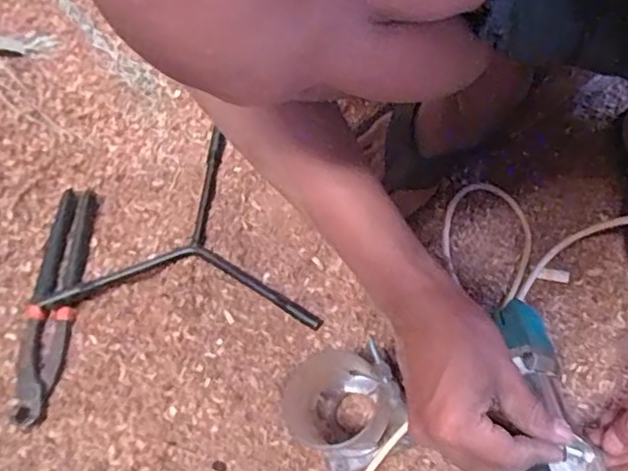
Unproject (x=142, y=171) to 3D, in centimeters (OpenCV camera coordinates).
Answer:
(-17.1, -6.6, 67.2)

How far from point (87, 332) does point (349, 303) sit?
24.7cm

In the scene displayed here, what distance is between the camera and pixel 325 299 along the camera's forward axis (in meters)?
0.56

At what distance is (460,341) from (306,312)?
25.0 centimetres

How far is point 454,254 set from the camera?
1.784 ft

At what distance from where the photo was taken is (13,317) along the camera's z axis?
0.62m

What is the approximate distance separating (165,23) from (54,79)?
603 mm

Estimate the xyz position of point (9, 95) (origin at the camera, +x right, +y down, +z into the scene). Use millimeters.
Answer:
(-316, -149, 724)

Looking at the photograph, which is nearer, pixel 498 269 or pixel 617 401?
pixel 617 401

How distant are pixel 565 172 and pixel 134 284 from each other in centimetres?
44.1

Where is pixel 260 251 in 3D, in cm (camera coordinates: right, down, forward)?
(-4.5, 1.8, 59.4)

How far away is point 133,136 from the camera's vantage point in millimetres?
697

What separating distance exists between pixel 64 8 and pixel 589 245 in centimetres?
67.0

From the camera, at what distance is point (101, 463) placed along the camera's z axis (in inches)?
21.45

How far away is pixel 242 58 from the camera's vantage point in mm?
211

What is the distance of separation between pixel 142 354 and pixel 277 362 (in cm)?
13.2

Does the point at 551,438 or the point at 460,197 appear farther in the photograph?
the point at 460,197

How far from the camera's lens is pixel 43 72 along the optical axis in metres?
0.75

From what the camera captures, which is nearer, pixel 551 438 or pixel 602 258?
pixel 551 438

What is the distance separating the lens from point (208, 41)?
0.660ft

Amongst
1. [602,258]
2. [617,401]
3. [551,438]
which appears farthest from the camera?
[602,258]

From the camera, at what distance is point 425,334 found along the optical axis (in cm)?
33.4

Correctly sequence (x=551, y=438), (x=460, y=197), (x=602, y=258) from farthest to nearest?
1. (x=460, y=197)
2. (x=602, y=258)
3. (x=551, y=438)
